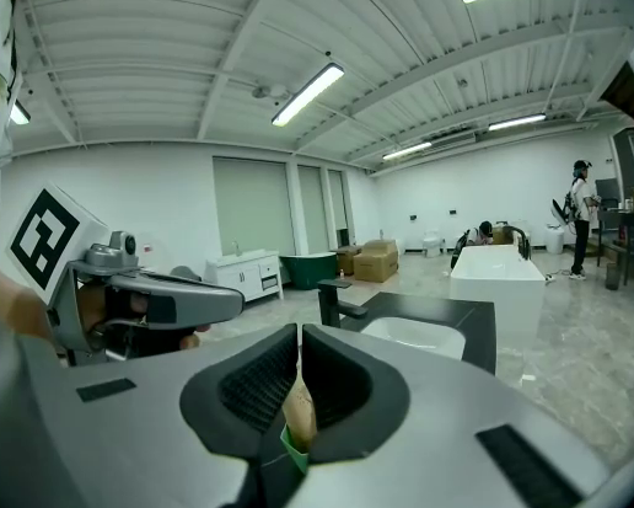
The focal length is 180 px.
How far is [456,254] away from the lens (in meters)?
3.147

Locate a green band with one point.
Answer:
(294,450)

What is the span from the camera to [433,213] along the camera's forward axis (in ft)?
15.683

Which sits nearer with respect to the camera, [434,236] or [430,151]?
[430,151]

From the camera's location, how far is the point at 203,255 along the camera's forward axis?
2.799 meters

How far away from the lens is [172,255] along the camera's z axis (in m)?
2.468

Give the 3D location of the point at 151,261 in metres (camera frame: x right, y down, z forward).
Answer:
(-2.382, 0.168, 2.116)

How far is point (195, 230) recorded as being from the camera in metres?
2.695

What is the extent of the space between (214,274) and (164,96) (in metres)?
2.662

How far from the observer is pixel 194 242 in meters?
2.695

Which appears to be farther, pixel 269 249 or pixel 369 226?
pixel 369 226

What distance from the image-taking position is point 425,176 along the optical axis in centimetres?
464.6

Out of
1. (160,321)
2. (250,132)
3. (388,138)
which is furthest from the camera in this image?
(388,138)

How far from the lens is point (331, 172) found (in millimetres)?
4796

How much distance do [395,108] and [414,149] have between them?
1.426 m

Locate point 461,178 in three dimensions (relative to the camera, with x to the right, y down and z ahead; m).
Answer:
(3.834, -1.846, 4.023)

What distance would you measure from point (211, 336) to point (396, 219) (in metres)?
5.517

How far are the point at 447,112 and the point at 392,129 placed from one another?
123.5 centimetres
